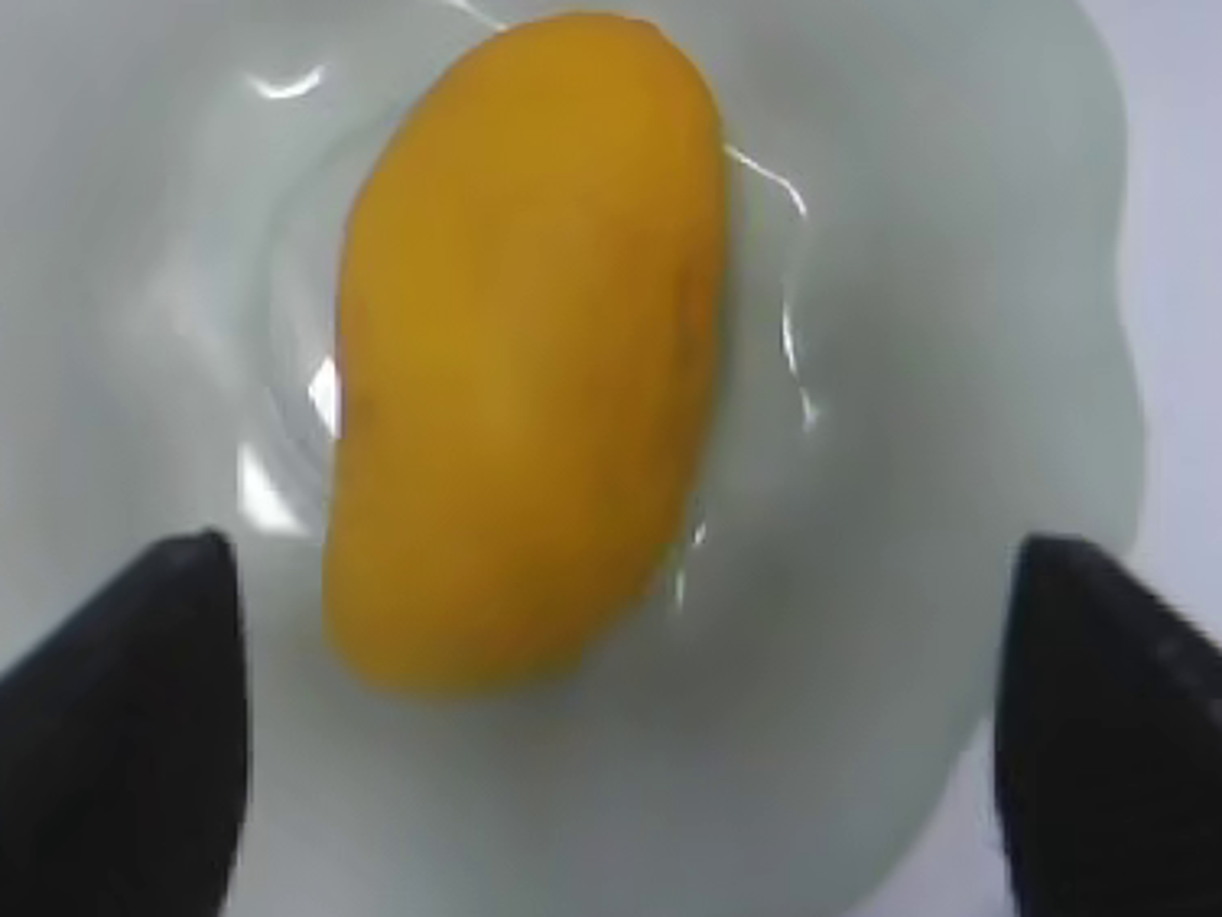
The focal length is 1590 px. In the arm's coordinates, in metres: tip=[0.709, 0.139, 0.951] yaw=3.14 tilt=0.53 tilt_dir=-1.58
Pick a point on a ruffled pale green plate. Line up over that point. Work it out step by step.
Ruffled pale green plate: pixel (34, 125)
Going straight down, the gripper lands at: (595, 563)
Gap right in the image ~ -0.095 m
Gap up in the image ~ 0.072 m
Image right, in the arm's axes = (cos(yaw), sin(yaw)) = (cos(3.14), sin(3.14)) = (-1.000, 0.002)
Image up, in the arm's axes = (-sin(yaw), cos(yaw)) = (-0.002, -1.000)
Move = gap right * image right + gap up * image up = -0.095 * (-1.000, 0.002) + 0.072 * (-0.002, -1.000) = (0.095, -0.072) m
Goal = tip + move = (0.709, 0.139) + (0.095, -0.072) = (0.804, 0.067) m
Distance to move = sqrt(0.095**2 + (-0.072)**2) = 0.119 m
Lined up to begin with (within 0.02 m)? 0.119 >= 0.02, so no
